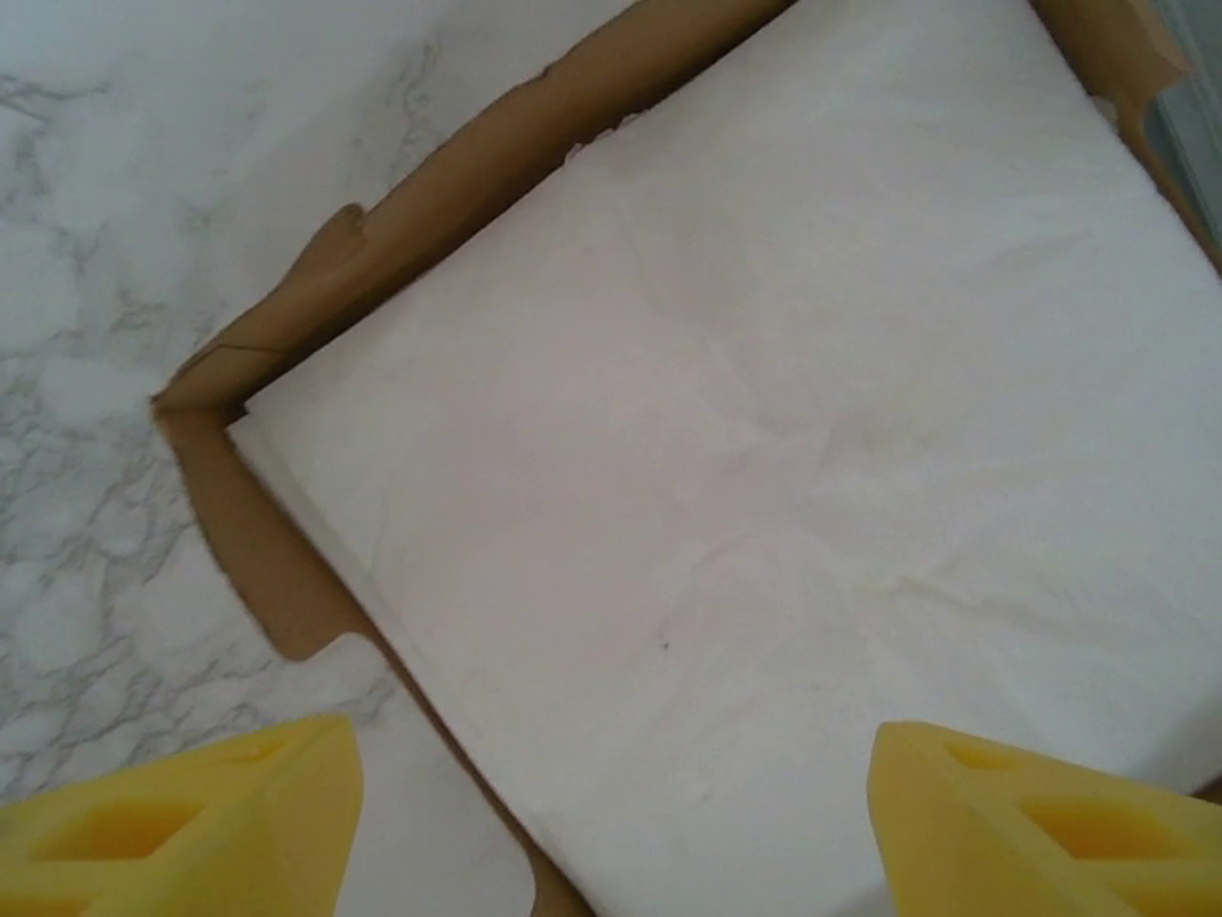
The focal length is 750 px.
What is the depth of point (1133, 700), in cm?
17.1
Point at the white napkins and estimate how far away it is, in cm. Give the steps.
Pixel: (764, 421)
Opposite edges: (475, 762), (1198, 252)
Size in pixels = sqrt((1198 - 475)^2 + (762 - 252)^2) = 885 px
Actual size ≈ 20.0 cm
Depth = focal length * actual size / size in pixels = 750 * 20.0 / 885 = 16.9 cm
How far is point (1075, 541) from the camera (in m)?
0.170
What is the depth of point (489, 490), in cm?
17.8
